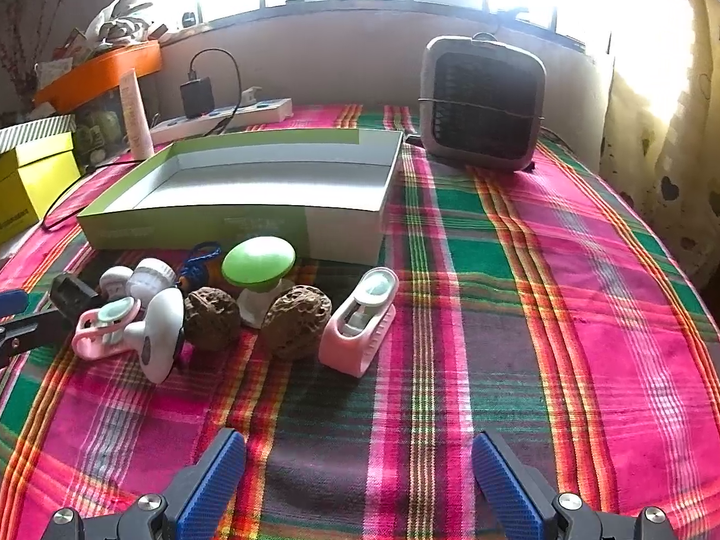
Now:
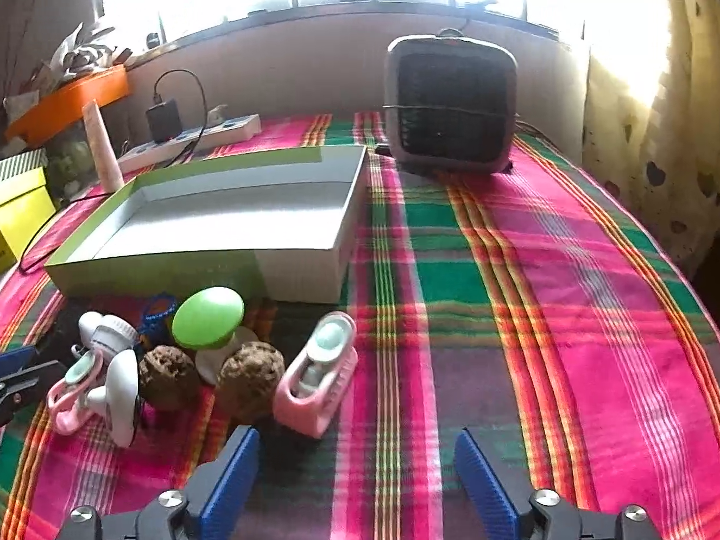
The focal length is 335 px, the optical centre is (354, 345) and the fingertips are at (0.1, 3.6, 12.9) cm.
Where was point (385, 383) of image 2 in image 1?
[420, 336]
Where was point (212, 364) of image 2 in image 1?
[255, 308]
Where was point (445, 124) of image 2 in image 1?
[476, 121]
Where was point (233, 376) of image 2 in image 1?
[285, 311]
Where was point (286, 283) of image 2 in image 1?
[330, 241]
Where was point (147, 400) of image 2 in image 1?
[188, 336]
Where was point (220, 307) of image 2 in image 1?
[272, 250]
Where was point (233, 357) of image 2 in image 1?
[284, 296]
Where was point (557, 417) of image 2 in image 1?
[574, 380]
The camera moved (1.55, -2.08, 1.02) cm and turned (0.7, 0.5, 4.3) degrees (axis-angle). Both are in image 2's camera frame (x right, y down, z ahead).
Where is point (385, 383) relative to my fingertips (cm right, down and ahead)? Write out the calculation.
In image 1: (420, 336)
Lens distortion: small
Corrected for the turn = (420, 336) rotated by (-0.7, -0.5, -4.3) degrees = (416, 335)
Parallax in y = 335 − 383 = -48 px
Pixels from centre = 335 − 345 = -10 px
Depth = (focal length × move down − pixels from centre × move ahead) ÷ parallax = (335 × (-2.08) − (-10) × 1.02) ÷ (-48) = (-696.8 − (-10.2)) ÷ (-48) = -686.6 ÷ (-48) = 14.3 cm
Right of the camera = (x − centre x) × depth ÷ focal length = (385 − 354) × 14.3 ÷ 335 = 1.3 cm
Down from the camera = (y − centre y) × depth ÷ focal length = (383 − 345) × 14.3 ÷ 335 = 1.6 cm
Offset = (right, down, depth) − fingertips = (1.3, 1.6, 14.3) − (0.1, 3.6, 12.9) = (1.2, -2.0, 1.4) cm
Between the fingers? no
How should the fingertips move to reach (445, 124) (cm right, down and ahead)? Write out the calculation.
In image 1: (476, 121)
Lens distortion: too large to triangulate
Depth by eye ≈ 23.2 cm
Right of the camera ≈ 7.7 cm
Down from the camera ≈ -18.8 cm
Offset = (right, down, depth) − fingertips = (7.7, -18.8, 23.2) − (0.1, 3.6, 12.9) = (7.6, -22.4, 10.3) cm
Between the fingers? no
